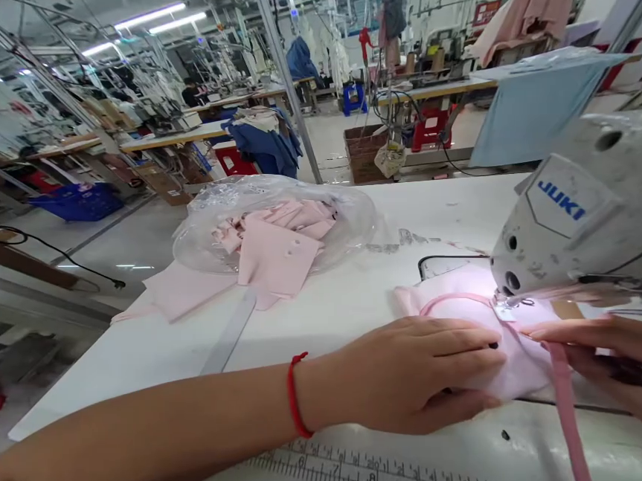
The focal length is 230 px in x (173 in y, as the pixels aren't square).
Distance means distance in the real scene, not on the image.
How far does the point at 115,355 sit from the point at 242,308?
0.15 meters

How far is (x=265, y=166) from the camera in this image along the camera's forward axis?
66.59 inches

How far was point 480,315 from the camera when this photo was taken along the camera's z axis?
230 mm

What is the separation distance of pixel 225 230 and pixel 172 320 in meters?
0.17

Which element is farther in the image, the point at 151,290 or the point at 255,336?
the point at 151,290

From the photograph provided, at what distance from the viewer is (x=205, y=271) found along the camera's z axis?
1.129 ft

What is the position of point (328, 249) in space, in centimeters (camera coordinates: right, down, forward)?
(1.1, 1.6, 32.9)

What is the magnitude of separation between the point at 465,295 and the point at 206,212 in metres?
0.37

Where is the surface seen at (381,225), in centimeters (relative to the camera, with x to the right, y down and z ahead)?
(9.5, -3.2, 36.4)

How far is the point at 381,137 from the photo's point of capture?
1579mm

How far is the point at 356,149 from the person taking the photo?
1.65 metres

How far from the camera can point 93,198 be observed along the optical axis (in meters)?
2.73

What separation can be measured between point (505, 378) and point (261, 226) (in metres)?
0.32

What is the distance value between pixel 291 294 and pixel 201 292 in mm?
127

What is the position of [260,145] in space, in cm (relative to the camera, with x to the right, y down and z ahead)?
(-38.4, -79.5, 147.1)

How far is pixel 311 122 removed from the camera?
12.081 feet

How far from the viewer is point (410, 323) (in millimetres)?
209

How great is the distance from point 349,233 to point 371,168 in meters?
1.64

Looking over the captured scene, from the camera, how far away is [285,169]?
5.354ft
